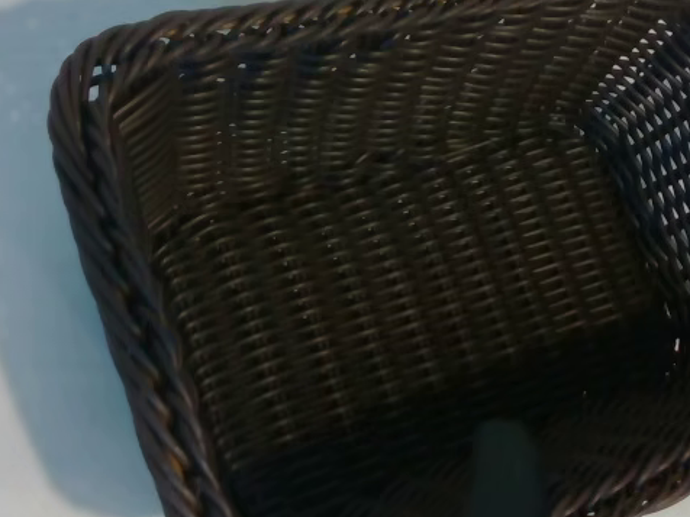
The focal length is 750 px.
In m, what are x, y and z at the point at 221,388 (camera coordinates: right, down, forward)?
(-0.027, 0.029, 0.171)

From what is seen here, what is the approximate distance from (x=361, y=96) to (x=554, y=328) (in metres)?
0.089

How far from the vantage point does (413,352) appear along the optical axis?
191 mm

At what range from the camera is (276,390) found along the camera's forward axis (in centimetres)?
17.7

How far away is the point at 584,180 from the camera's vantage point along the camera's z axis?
216mm

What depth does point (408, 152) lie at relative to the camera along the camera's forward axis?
189 millimetres

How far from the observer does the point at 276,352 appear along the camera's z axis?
17.8cm

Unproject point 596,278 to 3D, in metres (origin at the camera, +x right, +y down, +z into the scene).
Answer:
(0.073, 0.006, 0.216)

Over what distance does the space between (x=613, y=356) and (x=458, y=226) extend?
0.060 metres

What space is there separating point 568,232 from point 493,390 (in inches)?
2.01

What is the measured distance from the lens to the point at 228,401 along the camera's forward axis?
0.171 meters

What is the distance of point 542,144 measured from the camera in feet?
0.691

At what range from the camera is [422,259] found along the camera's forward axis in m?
0.195

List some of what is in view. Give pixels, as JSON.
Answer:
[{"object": "empty basket", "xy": [135, 326]}]

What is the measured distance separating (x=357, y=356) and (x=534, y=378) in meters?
0.051
